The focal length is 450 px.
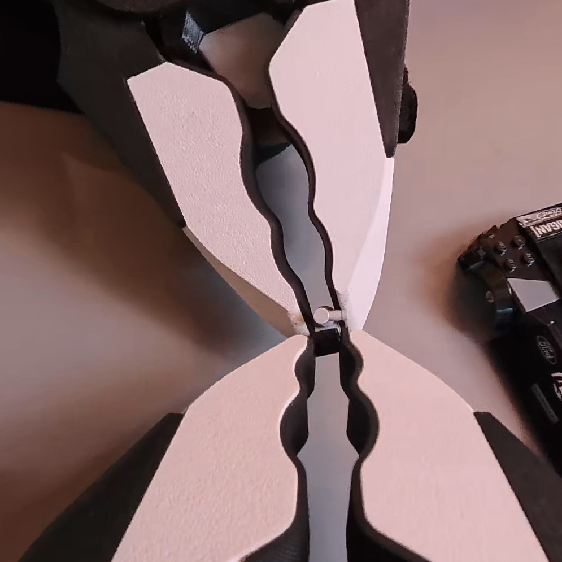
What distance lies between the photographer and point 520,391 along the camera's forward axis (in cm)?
17.4

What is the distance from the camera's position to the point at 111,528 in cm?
6.8

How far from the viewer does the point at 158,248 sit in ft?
0.709

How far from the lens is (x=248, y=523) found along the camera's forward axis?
0.067 meters

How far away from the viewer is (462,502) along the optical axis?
67 mm

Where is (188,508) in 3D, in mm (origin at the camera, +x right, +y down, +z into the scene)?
(-15, 38, 71)

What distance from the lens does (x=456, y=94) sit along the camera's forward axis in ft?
0.855

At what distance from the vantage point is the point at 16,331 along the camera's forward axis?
19.7 cm

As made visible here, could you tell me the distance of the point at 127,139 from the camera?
14.6 centimetres

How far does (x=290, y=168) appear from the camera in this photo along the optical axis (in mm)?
238
